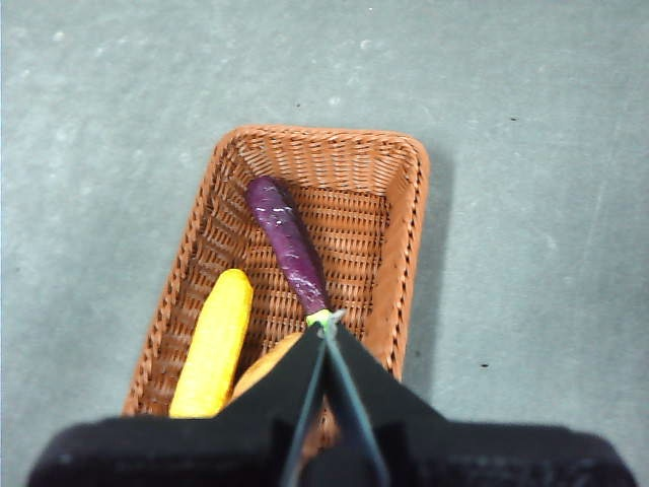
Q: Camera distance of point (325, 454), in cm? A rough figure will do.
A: 10cm.
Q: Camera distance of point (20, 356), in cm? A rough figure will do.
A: 43cm.
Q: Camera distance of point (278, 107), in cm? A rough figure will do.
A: 51cm.
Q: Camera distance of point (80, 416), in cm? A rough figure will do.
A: 40cm.
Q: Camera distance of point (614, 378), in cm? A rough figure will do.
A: 35cm.
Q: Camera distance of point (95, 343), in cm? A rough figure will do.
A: 43cm.
